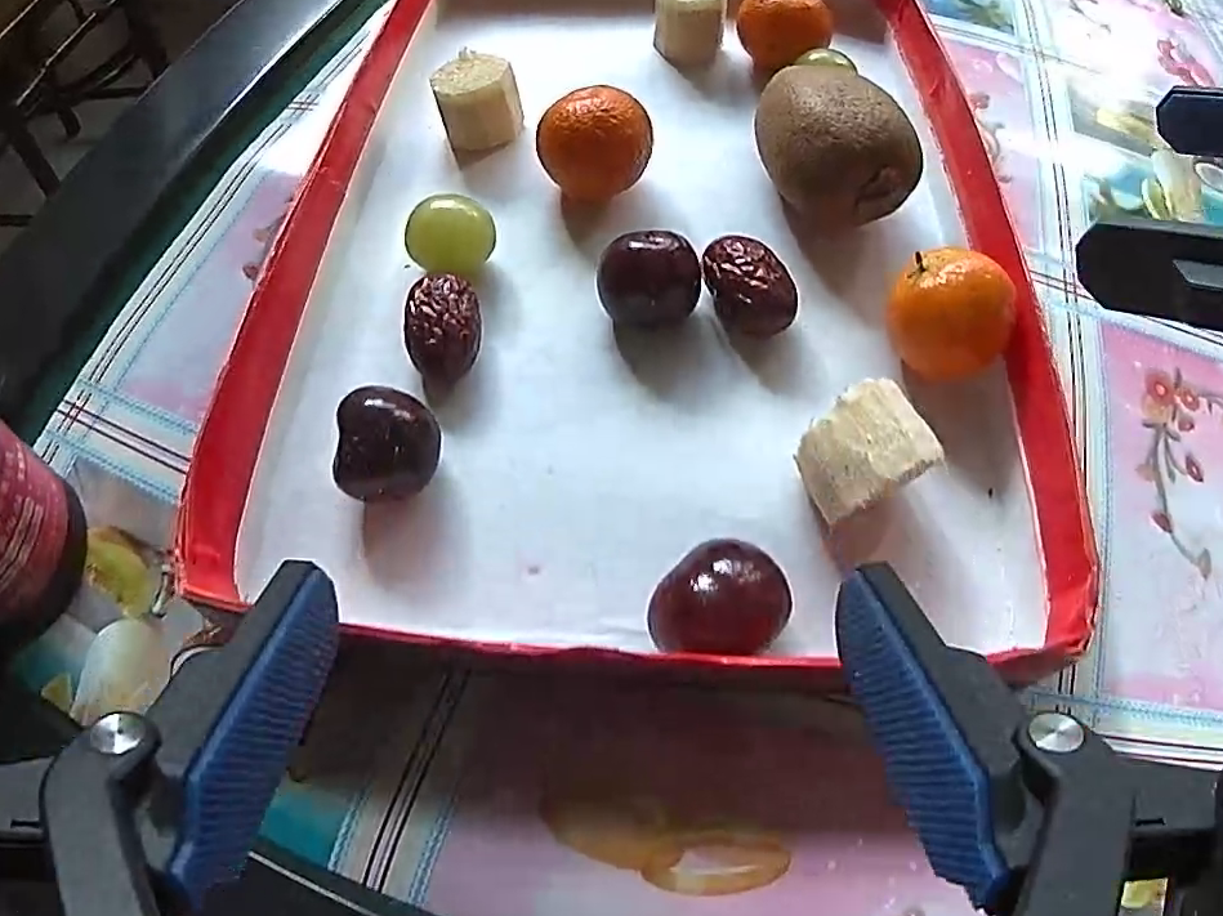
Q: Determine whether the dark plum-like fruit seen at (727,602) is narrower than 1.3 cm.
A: no
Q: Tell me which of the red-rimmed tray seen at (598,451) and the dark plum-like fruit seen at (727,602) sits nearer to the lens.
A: dark plum-like fruit
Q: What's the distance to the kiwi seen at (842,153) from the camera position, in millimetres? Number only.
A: 214
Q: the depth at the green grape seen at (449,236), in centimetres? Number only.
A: 21.8
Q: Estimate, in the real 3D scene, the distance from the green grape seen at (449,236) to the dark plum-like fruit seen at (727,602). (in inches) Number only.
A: 4.9
